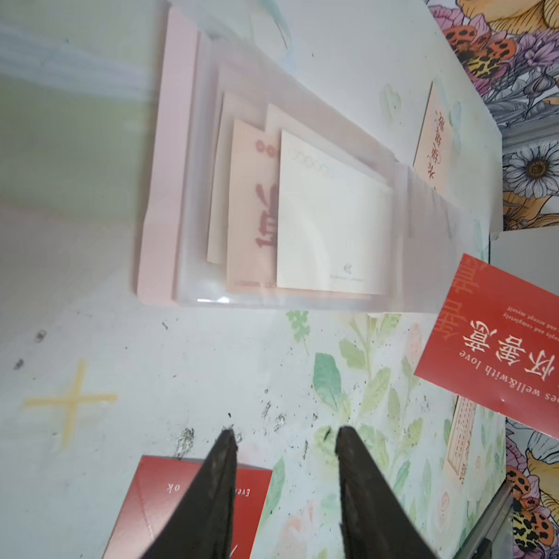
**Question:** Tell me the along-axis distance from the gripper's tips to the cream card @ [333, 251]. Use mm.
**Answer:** That'd be 147 millimeters.

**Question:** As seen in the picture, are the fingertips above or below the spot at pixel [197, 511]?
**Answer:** In the picture, the fingertips are above the spot at pixel [197, 511].

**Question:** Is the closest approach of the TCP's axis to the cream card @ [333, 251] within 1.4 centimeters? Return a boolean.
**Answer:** False

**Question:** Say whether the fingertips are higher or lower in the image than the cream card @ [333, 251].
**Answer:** In the image, the fingertips appear lower than the cream card @ [333, 251].

